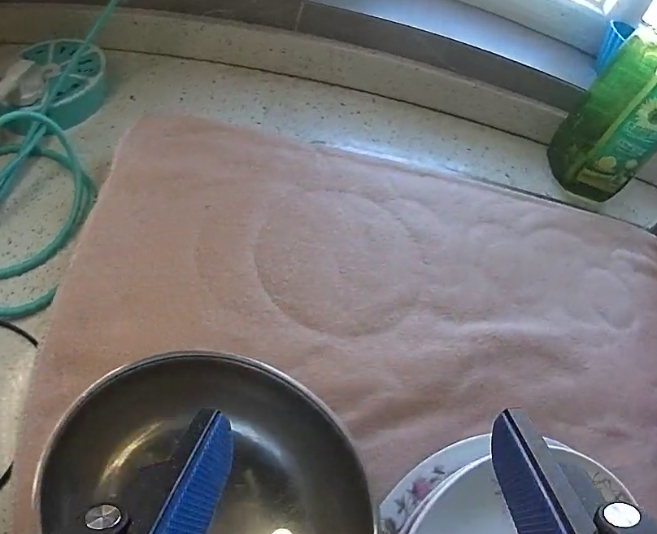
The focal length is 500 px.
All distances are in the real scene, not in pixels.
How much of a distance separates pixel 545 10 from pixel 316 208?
43.0 centimetres

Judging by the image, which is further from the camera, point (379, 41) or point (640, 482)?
point (379, 41)

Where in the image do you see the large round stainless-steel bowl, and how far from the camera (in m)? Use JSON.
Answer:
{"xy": [298, 505], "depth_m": 0.206}

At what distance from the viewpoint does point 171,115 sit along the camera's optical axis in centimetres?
37.6

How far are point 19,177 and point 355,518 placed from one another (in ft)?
1.190

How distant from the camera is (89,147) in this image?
15.28 inches

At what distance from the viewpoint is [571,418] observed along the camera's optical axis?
0.316 meters

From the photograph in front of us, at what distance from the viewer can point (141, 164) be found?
338 mm

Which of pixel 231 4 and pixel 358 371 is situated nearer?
pixel 358 371

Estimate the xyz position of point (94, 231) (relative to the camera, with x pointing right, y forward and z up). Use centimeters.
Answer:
(-15.2, 29.8, 2.4)

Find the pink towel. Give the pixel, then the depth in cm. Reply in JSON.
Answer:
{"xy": [454, 275], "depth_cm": 35.9}

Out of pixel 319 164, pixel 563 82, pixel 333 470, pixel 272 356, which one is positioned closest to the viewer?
pixel 333 470

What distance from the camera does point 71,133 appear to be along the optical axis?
39.3 centimetres

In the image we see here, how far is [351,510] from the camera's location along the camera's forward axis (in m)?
0.195

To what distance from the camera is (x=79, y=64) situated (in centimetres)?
40.2

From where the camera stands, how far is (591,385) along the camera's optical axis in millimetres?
334

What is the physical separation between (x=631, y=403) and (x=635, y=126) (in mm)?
274

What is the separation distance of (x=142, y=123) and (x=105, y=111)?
0.089 meters

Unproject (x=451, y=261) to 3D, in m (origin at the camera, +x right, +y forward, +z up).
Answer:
(0.092, 0.367, 0.004)
